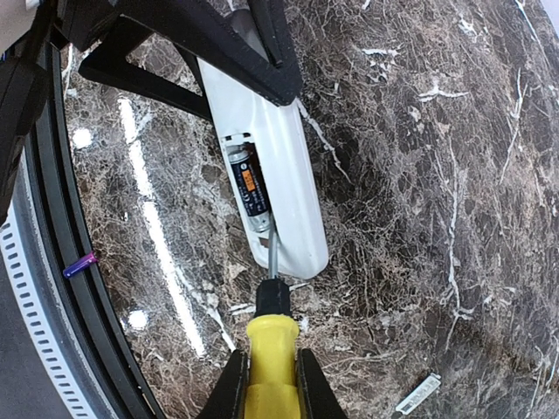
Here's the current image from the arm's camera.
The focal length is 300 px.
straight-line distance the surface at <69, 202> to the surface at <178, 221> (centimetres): 11.4
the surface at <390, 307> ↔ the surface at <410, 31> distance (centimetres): 28.5
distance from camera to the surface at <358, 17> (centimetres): 25.3
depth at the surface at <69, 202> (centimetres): 24.1
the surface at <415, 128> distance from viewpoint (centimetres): 25.9
